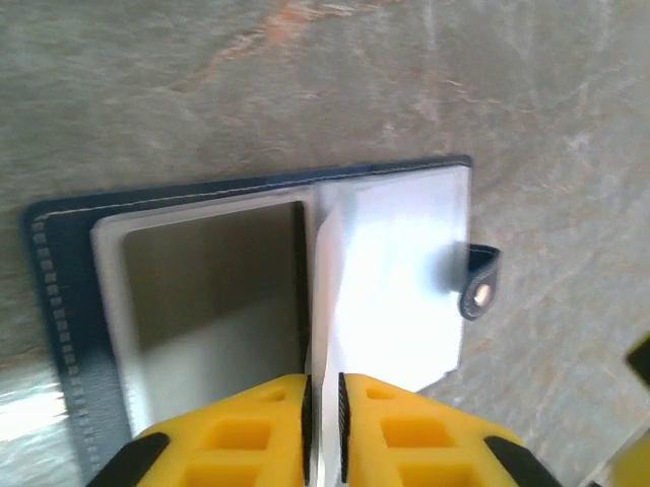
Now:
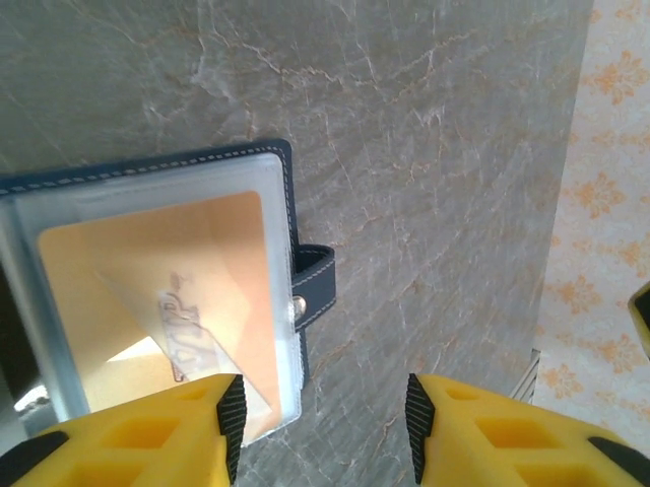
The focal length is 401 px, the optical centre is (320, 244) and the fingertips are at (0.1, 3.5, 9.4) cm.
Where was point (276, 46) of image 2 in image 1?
[470, 81]
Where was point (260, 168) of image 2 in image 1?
[456, 177]
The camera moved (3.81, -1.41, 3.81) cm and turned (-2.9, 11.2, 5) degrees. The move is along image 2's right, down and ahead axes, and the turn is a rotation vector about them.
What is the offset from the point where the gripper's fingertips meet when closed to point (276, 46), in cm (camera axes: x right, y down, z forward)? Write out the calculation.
Match in image 1: (470, 81)
Lens distortion: small
With the camera's turn undone = (470, 81) rotated by (2.9, -11.2, -5) degrees = (373, 57)
Parallax in x = 373 − 276 = 97 px
Pixels from centre = 373 − 320 = 53 px
Depth = (focal length × move right − pixels from centre × move ahead) ÷ parallax = (401 × 3.81 − 53 × 3.81) ÷ 97 = (1527.81 − 201.93) ÷ 97 = 1325.88 ÷ 97 = 13.7 cm
Right of the camera = (x − centre x) × depth ÷ focal length = (276 − 320) × 13.7 ÷ 401 = -1.5 cm
Down from the camera = (y − centre y) × depth ÷ focal length = (46 − 244) × 13.7 ÷ 401 = -6.8 cm
Offset = (right, down, depth) − fingertips = (-1.5, -6.8, 13.7) − (0.1, 3.5, 9.4) = (-1.6, -10.3, 4.3) cm
Would the fingertips close on that exact spot? no
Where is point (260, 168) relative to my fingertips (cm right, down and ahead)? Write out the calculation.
Match in image 1: (456, 177)
Lens distortion: small
With the camera's turn undone = (456, 177) rotated by (2.9, -11.2, -5) degrees = (367, 151)
Parallax in x = 367 − 260 = 107 px
Pixels from centre = 367 − 320 = 47 px
Depth = (focal length × move right − pixels from centre × move ahead) ÷ parallax = (401 × 3.81 − 47 × 3.81) ÷ 107 = (1527.81 − 179.07) ÷ 107 = 1348.74 ÷ 107 = 12.6 cm
Right of the camera = (x − centre x) × depth ÷ focal length = (260 − 320) × 12.6 ÷ 401 = -1.9 cm
Down from the camera = (y − centre y) × depth ÷ focal length = (168 − 244) × 12.6 ÷ 401 = -2.4 cm
Offset = (right, down, depth) − fingertips = (-1.9, -2.4, 12.6) − (0.1, 3.5, 9.4) = (-2.0, -5.9, 3.2) cm
Would the fingertips close on that exact spot? no
